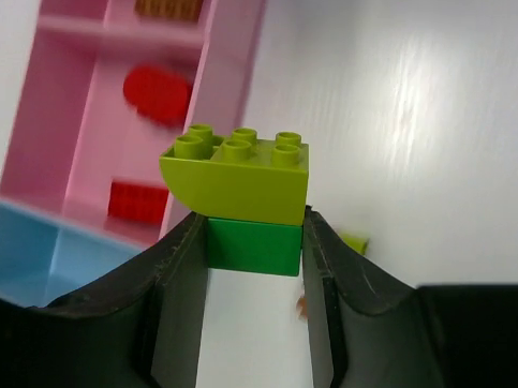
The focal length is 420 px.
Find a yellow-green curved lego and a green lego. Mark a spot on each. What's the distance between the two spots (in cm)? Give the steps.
Yellow-green curved lego: pixel (242, 177), depth ≈ 12.8 cm
Green lego: pixel (252, 247), depth ≈ 13.9 cm
Gap in the image plane ≈ 2.3 cm
Depth gap = 13.9 - 12.8 = 1.1 cm
Straight-line distance = sqrt(gap in the image plane^2 + depth gap^2) = sqrt(2.3^2 + 1.1^2) = 2.5 cm
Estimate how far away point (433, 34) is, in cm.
30.0
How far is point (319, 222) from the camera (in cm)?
13.2
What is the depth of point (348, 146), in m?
0.32
